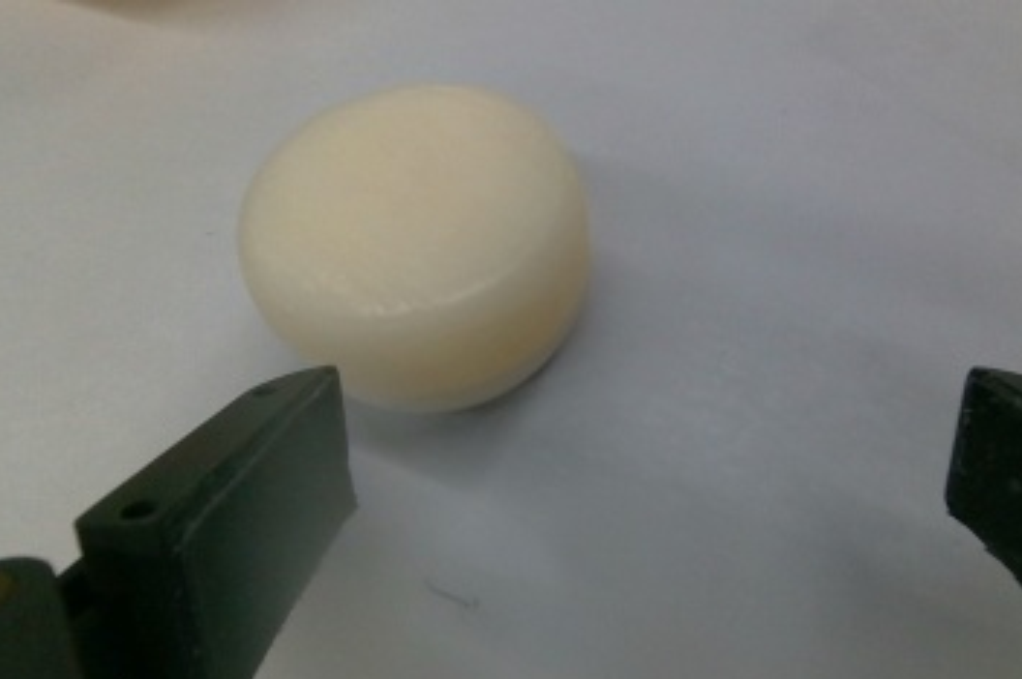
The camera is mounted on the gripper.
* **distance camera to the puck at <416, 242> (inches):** 4.3
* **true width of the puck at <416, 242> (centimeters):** 6.3
